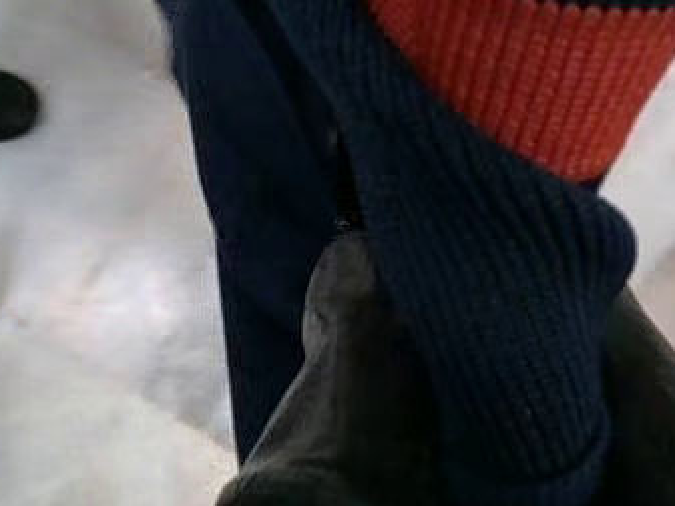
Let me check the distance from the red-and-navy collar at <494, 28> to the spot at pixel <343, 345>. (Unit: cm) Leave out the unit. 2.8
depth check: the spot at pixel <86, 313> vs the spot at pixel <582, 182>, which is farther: spot at pixel <86, 313>
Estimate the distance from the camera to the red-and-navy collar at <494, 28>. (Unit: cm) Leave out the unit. 5.4
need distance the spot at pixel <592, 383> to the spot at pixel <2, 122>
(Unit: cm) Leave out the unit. 75.5
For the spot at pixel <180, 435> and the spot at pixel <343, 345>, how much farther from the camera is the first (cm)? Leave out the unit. 77.9
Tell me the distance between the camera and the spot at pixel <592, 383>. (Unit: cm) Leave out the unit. 5.7
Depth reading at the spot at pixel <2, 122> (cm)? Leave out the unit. 72.7
